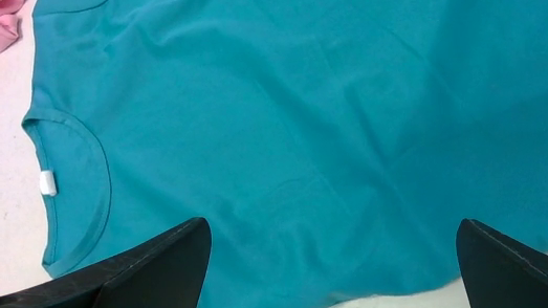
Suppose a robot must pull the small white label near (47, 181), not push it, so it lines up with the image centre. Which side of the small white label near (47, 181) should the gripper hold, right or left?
right
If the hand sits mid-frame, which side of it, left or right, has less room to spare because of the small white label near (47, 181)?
left
